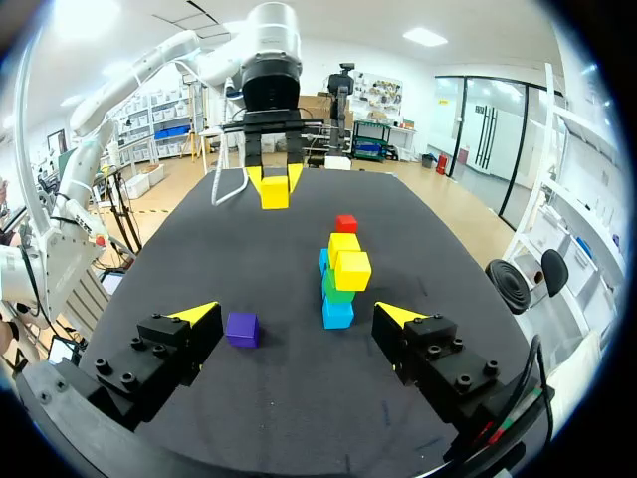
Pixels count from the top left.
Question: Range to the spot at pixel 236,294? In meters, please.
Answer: 0.266

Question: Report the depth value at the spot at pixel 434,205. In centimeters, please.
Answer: 234.9

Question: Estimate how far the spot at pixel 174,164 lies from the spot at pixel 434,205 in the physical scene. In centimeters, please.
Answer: 442.5

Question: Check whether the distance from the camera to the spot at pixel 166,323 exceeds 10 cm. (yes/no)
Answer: No

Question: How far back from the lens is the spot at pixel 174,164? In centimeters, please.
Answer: 337.1

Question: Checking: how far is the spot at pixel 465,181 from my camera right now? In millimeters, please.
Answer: 3230

